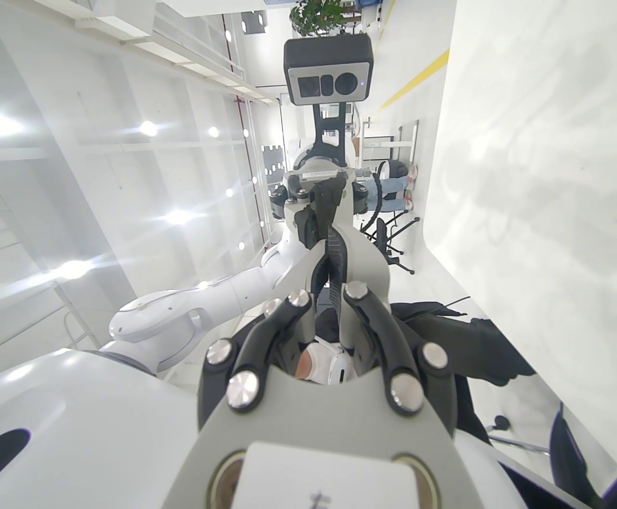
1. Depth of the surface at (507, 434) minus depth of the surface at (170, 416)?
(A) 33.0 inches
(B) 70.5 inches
(A) 33.0 inches
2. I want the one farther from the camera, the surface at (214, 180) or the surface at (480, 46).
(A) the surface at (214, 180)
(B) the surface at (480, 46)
(A) the surface at (214, 180)
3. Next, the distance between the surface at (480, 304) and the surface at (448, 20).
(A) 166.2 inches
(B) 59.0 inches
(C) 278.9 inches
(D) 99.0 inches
(D) 99.0 inches
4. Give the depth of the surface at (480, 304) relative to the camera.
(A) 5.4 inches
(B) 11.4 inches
(B) 11.4 inches
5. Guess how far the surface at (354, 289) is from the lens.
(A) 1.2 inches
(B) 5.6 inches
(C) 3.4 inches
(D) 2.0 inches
(C) 3.4 inches
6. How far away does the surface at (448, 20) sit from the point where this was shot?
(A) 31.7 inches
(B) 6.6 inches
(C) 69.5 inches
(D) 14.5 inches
(C) 69.5 inches
